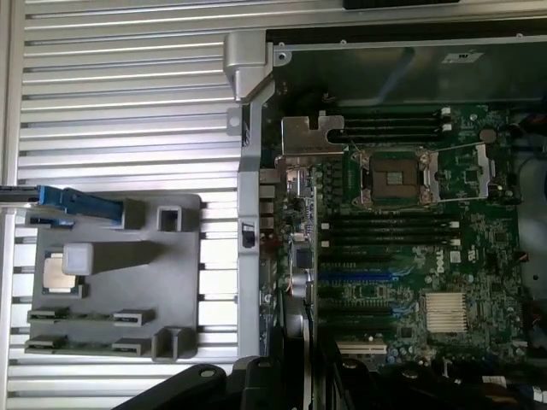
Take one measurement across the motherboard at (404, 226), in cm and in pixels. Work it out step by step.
True size ≈ 30.7 cm
Edges: (402, 106), (407, 360)
Size in the image = √((407 - 402)² + (360 - 106)²) = 254 px
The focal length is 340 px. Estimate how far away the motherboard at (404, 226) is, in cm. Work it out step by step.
Distance = focal length · true size / size in the image = 340 · 30.7 / 254 = 41.1 cm
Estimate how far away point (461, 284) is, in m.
0.394
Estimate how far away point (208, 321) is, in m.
0.422
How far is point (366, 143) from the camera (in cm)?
41.4
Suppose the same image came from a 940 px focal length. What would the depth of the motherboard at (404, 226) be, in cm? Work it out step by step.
Distance = focal length · true size / size in the image = 940 · 30.7 / 254 = 113.6 cm
